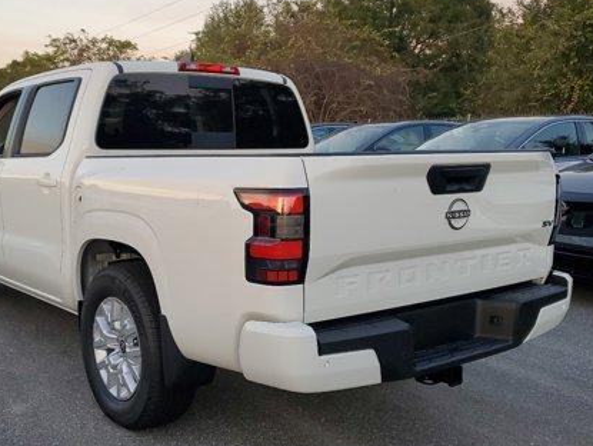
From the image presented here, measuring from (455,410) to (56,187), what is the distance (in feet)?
8.33

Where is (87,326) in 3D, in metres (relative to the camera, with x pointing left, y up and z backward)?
(1.11, -0.55, -3.72)

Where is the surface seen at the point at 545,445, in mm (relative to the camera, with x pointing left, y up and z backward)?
(-1192, -1070, -3536)

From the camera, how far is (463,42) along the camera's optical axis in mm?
49993

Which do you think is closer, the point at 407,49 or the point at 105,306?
the point at 105,306

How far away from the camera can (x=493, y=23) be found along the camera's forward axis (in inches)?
2005

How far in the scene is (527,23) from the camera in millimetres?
29641

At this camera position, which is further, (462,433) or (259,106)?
(259,106)

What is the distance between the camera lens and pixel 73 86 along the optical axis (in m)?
4.25

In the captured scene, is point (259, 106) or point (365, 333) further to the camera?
point (259, 106)

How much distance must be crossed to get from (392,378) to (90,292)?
5.39ft

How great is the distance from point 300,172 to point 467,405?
2.03 m

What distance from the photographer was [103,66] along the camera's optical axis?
4.13 metres

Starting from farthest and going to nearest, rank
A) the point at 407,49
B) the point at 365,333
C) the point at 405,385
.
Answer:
1. the point at 407,49
2. the point at 405,385
3. the point at 365,333

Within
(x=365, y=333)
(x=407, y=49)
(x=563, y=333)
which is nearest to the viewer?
(x=365, y=333)

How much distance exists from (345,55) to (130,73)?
2576 centimetres

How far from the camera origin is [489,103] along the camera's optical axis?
3468cm

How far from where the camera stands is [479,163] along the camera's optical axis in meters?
3.30

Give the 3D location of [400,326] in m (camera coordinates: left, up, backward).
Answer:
(-0.42, -0.42, -2.93)

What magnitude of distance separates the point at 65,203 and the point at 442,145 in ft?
19.1

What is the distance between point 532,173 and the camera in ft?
11.9

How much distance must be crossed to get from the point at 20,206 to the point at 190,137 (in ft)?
3.91

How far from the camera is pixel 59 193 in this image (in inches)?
157
